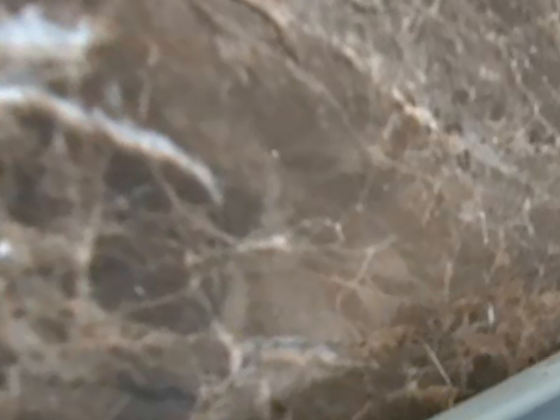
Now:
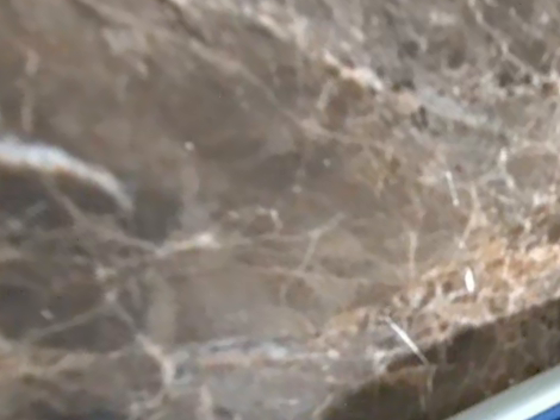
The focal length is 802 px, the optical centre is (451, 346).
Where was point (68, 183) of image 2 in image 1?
[171, 171]
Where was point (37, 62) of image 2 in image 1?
[158, 56]
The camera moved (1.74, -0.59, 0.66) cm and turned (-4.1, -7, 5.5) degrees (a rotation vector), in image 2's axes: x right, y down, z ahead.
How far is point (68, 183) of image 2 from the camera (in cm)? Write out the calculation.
Same point in image 1: (171, 171)
Lens distortion: small, but non-square pixels can throw off triangulation
Estimated depth ≈ 8.1 cm
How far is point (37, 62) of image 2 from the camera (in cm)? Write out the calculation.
Same point in image 1: (158, 56)
Lens distortion: small, but non-square pixels can throw off triangulation
Estimated depth ≈ 7.9 cm
